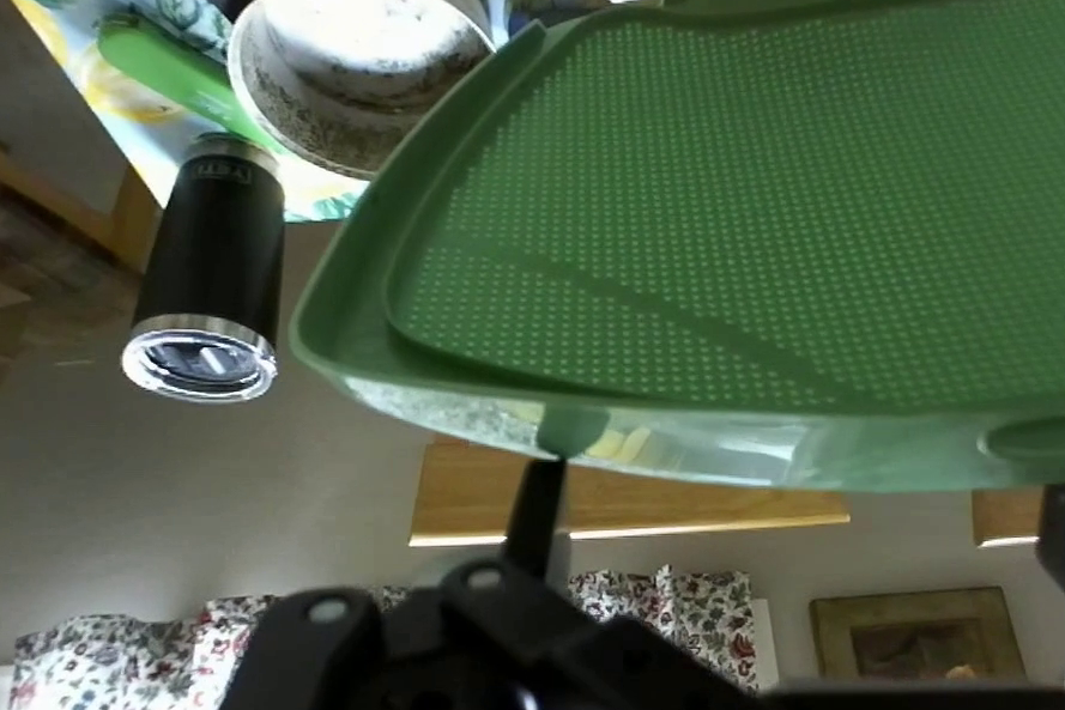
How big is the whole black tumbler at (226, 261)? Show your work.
Actual span ≈ 19.0 cm
Edge pixels: (190, 401), (256, 147)
Span in pixels = √((256 − 190)² + (401 − 147)²) = 262 px
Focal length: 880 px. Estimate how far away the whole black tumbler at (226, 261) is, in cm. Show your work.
Depth = focal length × actual span ÷ span in pixels = 880 × 19.0 ÷ 262 = 63.8 cm
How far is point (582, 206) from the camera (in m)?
0.219
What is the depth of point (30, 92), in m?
1.522
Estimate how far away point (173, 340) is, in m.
0.566
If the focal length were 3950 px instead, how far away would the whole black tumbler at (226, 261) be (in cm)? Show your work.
Depth = focal length × actual span ÷ span in pixels = 3950 × 19.0 ÷ 262 = 286.5 cm
